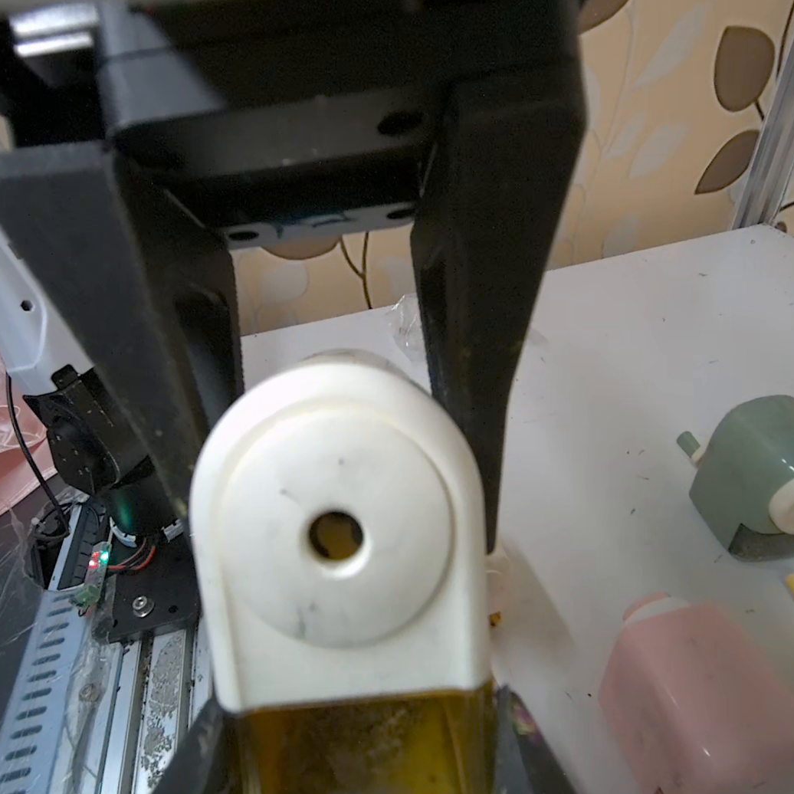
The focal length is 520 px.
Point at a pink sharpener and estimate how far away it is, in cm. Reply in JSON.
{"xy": [714, 729], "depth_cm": 20.7}
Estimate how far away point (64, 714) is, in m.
0.32
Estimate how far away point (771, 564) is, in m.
0.33
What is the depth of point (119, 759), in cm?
29.4
